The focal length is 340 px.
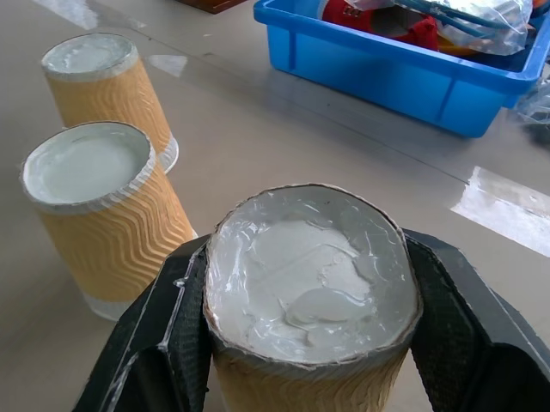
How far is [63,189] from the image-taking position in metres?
0.136

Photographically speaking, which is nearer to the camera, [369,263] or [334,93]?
[369,263]

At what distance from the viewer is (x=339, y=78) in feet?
1.005

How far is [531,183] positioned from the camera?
0.815ft

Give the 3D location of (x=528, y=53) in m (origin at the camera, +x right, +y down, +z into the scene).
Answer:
(0.200, -0.118, 0.258)

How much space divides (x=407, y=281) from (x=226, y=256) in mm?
43

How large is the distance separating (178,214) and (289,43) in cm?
21.2

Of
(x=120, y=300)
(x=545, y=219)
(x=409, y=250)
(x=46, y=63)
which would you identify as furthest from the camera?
(x=545, y=219)

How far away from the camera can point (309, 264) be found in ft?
0.273

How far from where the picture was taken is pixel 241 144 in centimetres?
27.3

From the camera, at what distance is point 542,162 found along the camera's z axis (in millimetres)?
262

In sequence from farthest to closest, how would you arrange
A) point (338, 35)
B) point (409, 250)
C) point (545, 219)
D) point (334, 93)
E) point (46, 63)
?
point (334, 93) → point (338, 35) → point (545, 219) → point (46, 63) → point (409, 250)

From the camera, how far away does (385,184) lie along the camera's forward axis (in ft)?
0.813

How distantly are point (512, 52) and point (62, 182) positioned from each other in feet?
1.079

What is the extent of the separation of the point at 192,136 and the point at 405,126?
0.595 feet

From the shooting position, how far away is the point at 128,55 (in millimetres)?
198

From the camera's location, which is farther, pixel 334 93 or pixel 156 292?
pixel 334 93

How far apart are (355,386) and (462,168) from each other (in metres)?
0.239

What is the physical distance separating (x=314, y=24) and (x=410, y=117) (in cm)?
11.5

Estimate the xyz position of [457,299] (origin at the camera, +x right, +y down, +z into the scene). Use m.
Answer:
(0.037, 0.018, 0.066)

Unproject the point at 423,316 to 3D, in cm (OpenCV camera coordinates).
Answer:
(3.6, 2.6, 7.8)

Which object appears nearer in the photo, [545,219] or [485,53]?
[545,219]

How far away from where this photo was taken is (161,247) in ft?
0.514
